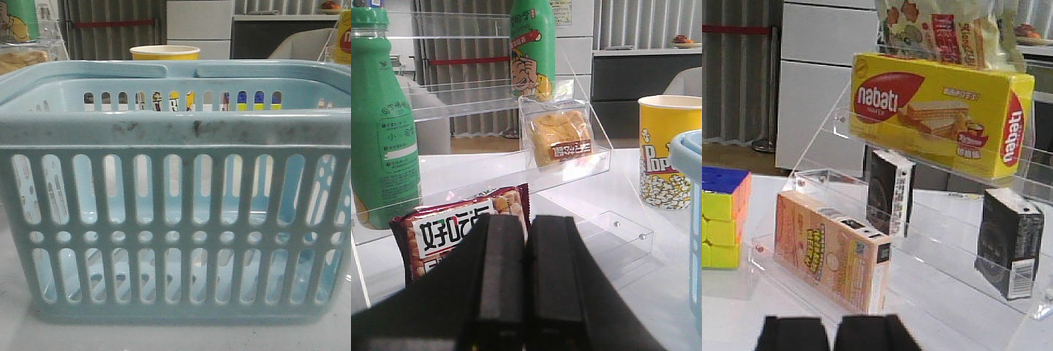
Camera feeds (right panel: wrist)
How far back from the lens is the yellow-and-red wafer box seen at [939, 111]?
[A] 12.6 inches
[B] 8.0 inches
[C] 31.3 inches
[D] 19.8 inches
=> [D] 19.8 inches
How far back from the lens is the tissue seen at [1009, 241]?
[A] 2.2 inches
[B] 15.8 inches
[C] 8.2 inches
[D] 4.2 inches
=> [B] 15.8 inches
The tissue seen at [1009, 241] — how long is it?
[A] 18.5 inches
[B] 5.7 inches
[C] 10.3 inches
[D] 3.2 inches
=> [D] 3.2 inches
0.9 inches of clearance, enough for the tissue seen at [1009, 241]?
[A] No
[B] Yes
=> [A] No
